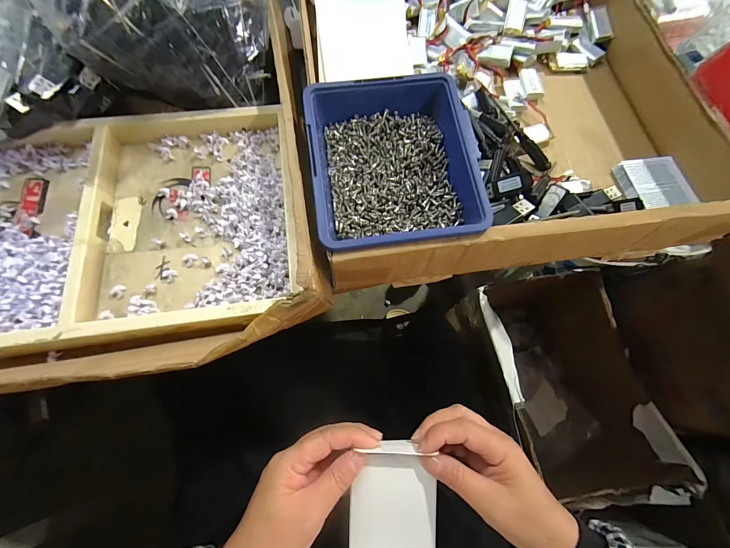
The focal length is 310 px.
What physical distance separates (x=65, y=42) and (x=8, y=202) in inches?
5.58

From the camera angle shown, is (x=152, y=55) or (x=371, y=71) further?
(x=371, y=71)

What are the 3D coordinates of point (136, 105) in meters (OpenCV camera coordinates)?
(-0.237, -0.175, 0.320)

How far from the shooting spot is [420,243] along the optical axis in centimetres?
21.4

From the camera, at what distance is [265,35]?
26.9cm

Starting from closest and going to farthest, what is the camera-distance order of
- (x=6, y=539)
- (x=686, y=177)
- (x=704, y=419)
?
(x=686, y=177), (x=6, y=539), (x=704, y=419)

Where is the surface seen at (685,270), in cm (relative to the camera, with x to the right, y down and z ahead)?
(58.0, -0.6, 55.5)

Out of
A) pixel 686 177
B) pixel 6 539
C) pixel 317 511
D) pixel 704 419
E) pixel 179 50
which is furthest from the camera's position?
pixel 704 419

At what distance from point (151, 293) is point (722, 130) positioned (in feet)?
1.583

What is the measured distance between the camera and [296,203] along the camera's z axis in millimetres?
219

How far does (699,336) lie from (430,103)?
64.7 cm

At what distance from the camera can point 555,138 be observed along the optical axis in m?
0.311

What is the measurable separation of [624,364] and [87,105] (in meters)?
0.900

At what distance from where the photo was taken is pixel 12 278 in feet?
0.755

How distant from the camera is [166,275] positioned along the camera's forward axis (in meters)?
0.243

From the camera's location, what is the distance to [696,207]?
0.230m

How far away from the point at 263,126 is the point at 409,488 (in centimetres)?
34.3

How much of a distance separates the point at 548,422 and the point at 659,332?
12.12 inches

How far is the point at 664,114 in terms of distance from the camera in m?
0.297

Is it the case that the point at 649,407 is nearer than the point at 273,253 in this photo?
No

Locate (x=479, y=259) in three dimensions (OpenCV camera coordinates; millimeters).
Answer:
(90, -12, 241)

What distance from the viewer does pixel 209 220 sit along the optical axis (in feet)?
0.845

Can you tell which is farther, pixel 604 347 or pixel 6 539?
pixel 604 347
